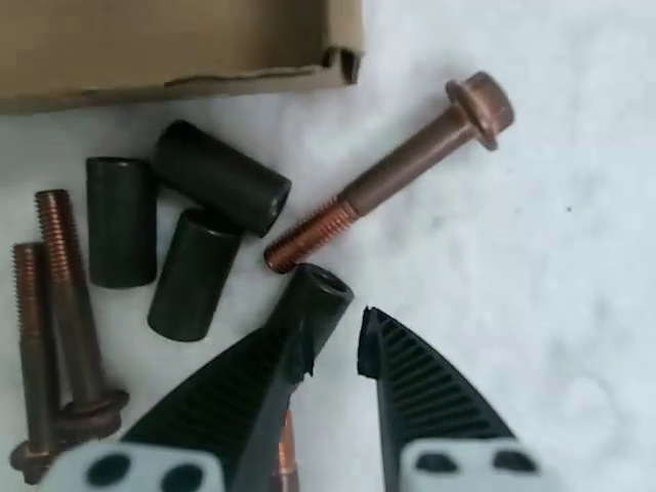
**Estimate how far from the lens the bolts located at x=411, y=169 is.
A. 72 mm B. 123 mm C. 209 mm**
B.

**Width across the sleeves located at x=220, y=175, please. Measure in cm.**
1.7 cm

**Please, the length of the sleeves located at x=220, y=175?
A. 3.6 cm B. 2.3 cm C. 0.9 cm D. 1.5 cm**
A.

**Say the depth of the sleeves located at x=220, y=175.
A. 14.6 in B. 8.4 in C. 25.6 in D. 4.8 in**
D.

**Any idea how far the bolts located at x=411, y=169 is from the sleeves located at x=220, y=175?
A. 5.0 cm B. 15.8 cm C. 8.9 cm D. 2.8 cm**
A.

